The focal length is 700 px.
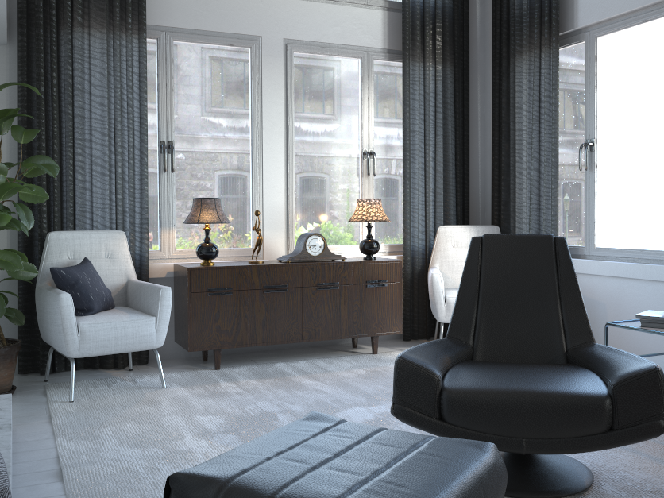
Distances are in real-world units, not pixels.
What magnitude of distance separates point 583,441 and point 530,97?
3.10 meters

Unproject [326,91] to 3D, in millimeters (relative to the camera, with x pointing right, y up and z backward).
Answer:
(-36, 1089, -4848)

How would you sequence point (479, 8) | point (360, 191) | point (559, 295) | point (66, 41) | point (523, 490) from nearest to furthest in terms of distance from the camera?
1. point (523, 490)
2. point (559, 295)
3. point (66, 41)
4. point (360, 191)
5. point (479, 8)

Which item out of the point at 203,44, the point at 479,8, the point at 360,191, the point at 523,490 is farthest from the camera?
the point at 479,8

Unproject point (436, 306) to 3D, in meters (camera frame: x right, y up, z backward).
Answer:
(0.66, -0.36, -4.50)

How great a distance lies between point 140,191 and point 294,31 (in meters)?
1.52

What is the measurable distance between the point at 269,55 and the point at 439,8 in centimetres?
132

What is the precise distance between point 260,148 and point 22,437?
241 centimetres

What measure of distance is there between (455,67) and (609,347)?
3094 mm

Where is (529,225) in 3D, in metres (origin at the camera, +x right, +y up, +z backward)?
(1.32, 0.16, -4.73)

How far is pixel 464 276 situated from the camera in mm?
2812

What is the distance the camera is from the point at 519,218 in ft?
16.1

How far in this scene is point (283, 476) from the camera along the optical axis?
1.42 metres

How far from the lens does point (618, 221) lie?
4316 mm

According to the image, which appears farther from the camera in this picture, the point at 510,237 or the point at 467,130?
the point at 467,130

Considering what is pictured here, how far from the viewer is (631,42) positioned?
4176 millimetres

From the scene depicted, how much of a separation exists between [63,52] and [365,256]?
236 cm

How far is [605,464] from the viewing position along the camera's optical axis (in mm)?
2541

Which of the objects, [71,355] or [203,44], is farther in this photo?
[203,44]

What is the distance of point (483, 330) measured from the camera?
8.93 feet

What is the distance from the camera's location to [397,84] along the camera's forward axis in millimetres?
5079

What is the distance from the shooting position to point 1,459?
6.01ft
